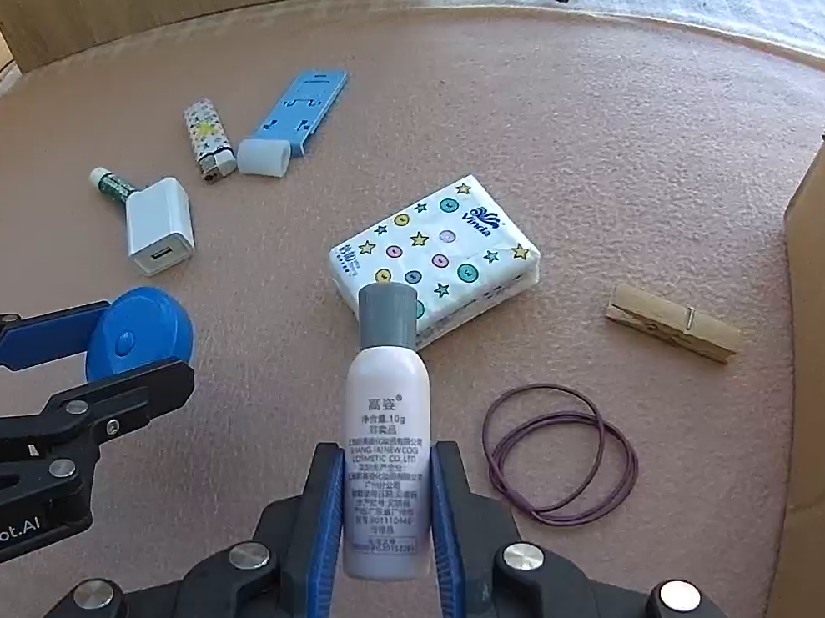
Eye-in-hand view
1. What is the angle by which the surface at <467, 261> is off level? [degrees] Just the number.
2
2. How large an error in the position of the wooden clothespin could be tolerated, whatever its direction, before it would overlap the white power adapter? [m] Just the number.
0.209
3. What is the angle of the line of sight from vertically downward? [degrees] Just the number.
30
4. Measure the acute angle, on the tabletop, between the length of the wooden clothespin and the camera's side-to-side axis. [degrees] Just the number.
26
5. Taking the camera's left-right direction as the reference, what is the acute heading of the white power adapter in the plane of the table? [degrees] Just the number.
48
